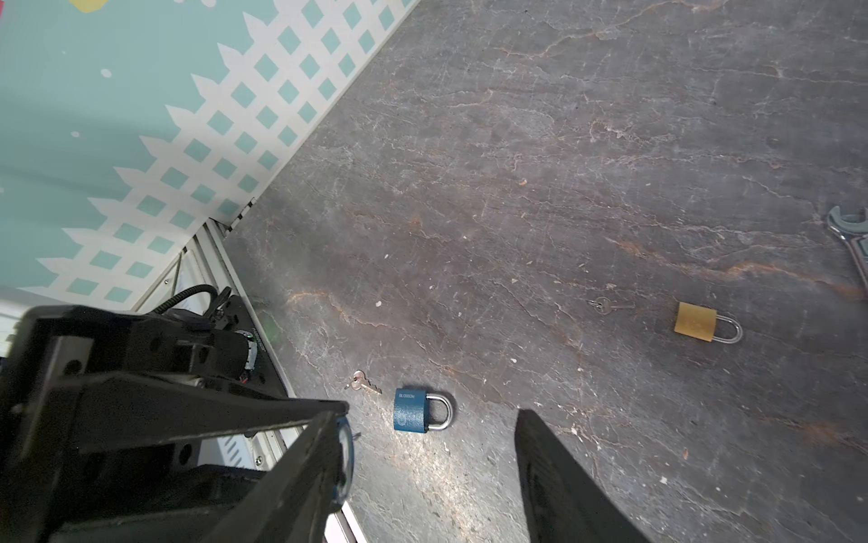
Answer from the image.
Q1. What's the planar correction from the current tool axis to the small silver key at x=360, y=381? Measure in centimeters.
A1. left 7.5, down 19.1

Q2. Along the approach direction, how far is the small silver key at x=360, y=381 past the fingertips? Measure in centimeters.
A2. 19.7

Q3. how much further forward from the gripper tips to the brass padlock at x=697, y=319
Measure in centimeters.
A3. 13.4

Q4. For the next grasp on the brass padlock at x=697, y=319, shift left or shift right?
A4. right

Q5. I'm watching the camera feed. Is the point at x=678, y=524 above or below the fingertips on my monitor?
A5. below

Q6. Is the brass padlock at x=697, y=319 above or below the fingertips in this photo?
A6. above

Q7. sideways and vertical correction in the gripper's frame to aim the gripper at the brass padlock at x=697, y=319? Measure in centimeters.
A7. right 22.1, down 6.3

